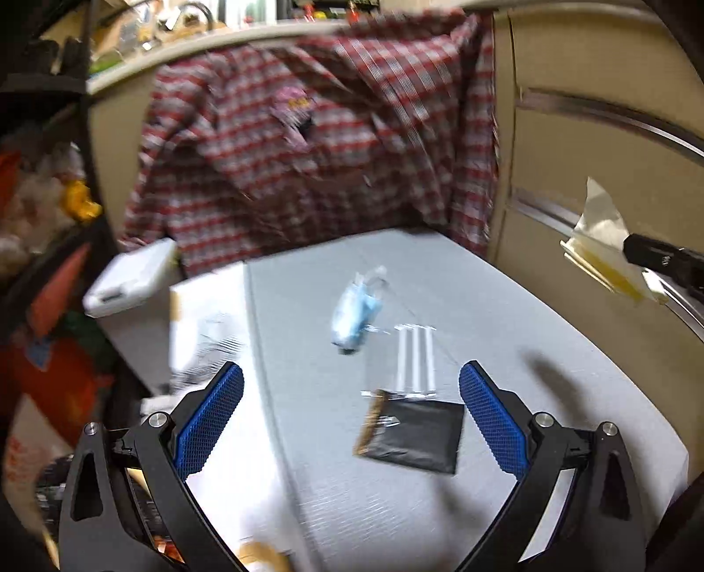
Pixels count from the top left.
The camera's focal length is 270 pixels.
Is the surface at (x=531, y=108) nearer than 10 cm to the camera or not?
No.
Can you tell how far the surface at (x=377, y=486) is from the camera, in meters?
0.168 m.
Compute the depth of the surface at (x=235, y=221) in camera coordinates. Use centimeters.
62.5 cm.
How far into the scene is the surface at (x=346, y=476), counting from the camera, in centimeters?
17.7 cm.
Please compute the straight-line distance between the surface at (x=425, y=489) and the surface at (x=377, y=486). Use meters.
0.038 m.
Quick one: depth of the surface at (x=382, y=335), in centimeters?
31.2 cm.
